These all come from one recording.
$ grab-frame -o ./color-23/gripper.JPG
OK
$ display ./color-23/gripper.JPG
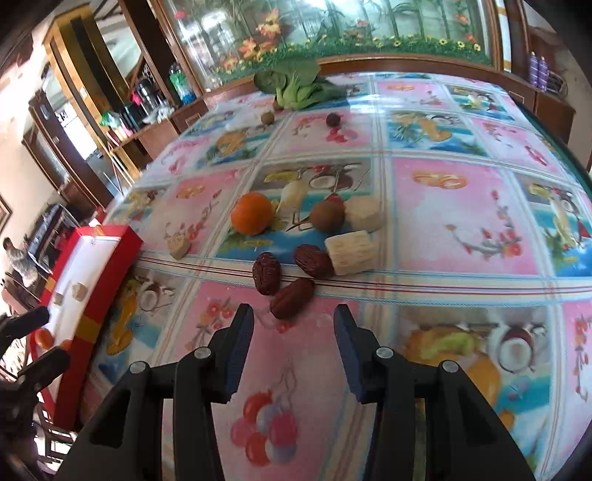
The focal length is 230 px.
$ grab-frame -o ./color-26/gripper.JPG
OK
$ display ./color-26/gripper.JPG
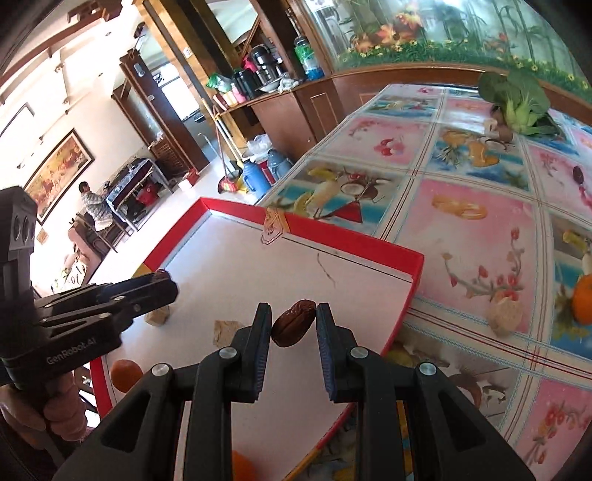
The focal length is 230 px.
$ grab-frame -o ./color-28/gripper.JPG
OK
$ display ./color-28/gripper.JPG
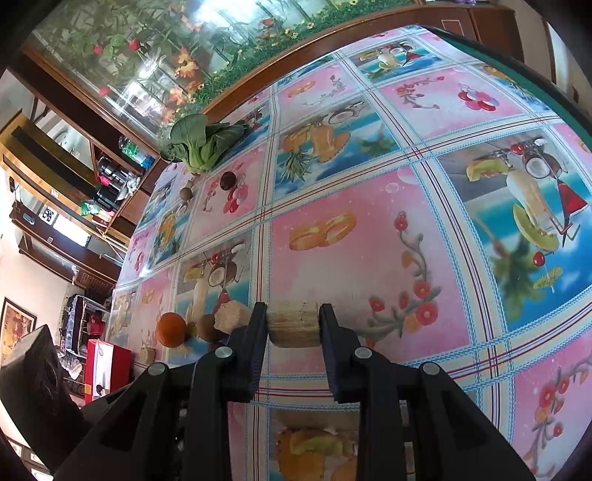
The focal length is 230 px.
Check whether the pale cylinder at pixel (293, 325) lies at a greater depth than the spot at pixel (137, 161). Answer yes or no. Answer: no
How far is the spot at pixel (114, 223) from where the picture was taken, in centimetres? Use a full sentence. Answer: The distance between the lens and the spot at pixel (114, 223) is 156.6 cm.
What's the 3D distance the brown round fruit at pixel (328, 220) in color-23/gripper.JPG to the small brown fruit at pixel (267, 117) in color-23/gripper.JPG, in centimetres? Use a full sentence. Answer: The brown round fruit at pixel (328, 220) in color-23/gripper.JPG and the small brown fruit at pixel (267, 117) in color-23/gripper.JPG are 25.9 cm apart.
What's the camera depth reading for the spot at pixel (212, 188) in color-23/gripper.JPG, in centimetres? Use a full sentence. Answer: The range from the camera to the spot at pixel (212, 188) in color-23/gripper.JPG is 24.8 cm.
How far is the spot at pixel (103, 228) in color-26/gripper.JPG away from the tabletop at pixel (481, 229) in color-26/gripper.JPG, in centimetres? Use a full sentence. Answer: Going straight from the spot at pixel (103, 228) in color-26/gripper.JPG to the tabletop at pixel (481, 229) in color-26/gripper.JPG covers 377.7 cm.
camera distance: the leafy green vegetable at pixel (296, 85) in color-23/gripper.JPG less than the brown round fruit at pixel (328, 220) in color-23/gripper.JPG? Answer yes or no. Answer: no
